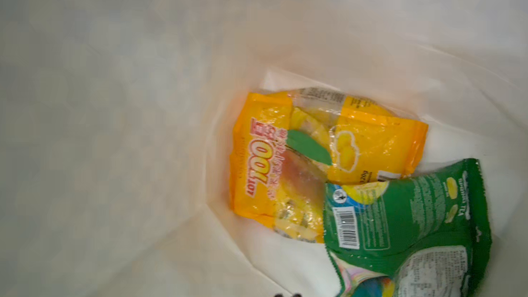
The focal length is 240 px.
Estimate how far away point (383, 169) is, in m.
0.208
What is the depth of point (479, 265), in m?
0.221
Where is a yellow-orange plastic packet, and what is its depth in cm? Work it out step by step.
Position in the image: (311, 136)
Endpoints: (301, 240), (341, 92)
Span in pixels = √((341 − 301)² + (240 − 92)²) = 153 px
Actual span ≈ 14.1 cm
Distance from the camera = focal length × actual span / span in pixels = 240 × 14.1 / 153 = 22.1 cm
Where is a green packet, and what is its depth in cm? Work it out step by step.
Position in the image: (406, 231)
Endpoints: (325, 244), (489, 230)
Span in pixels = √((489 − 325)² + (244 − 230)²) = 165 px
Actual span ≈ 14.9 cm
Distance from the camera = focal length × actual span / span in pixels = 240 × 14.9 / 165 = 21.7 cm
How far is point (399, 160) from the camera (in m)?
0.206
